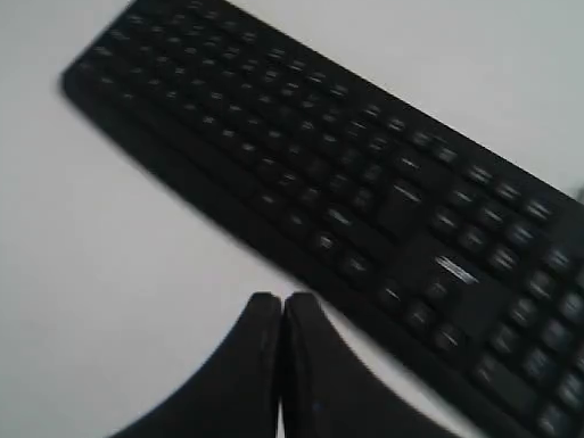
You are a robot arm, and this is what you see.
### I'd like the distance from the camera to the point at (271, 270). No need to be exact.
37 centimetres

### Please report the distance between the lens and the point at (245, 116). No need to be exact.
39 centimetres

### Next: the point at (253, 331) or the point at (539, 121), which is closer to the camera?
the point at (253, 331)

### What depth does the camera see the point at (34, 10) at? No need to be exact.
49 centimetres

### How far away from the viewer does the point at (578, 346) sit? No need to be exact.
31 centimetres

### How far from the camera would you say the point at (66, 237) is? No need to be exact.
39 centimetres

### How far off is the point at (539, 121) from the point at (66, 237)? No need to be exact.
33 centimetres

